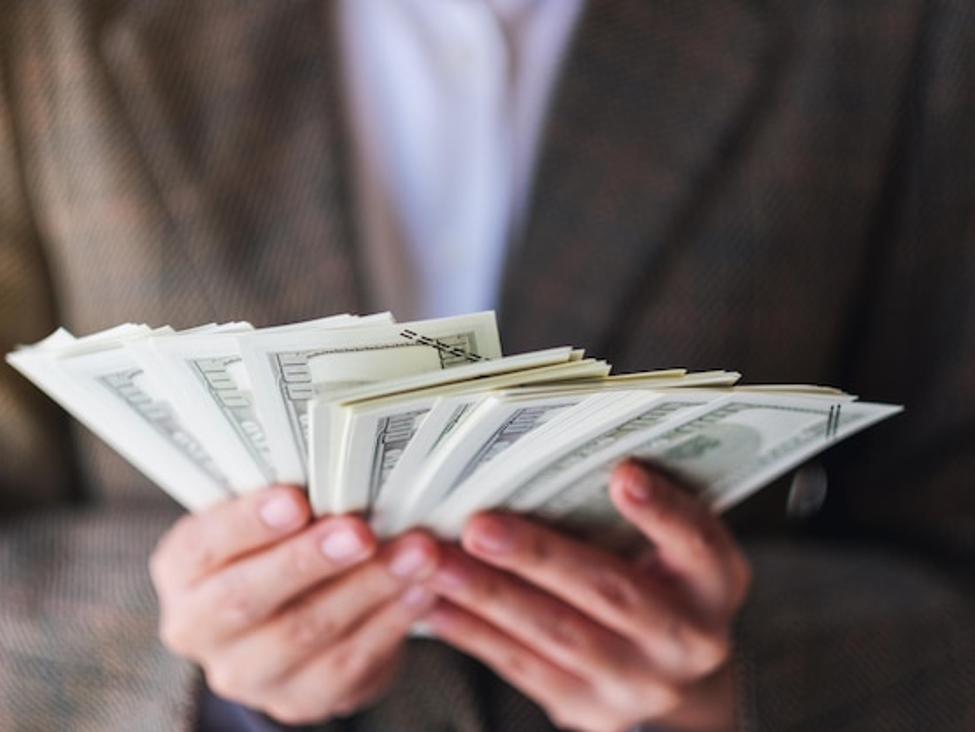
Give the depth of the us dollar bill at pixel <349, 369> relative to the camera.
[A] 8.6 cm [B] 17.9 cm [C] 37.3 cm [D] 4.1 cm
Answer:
C
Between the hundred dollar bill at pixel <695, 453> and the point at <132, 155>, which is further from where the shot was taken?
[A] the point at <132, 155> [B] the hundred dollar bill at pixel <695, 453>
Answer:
A
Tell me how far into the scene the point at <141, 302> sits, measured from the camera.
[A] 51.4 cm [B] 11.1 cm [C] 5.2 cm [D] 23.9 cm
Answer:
A
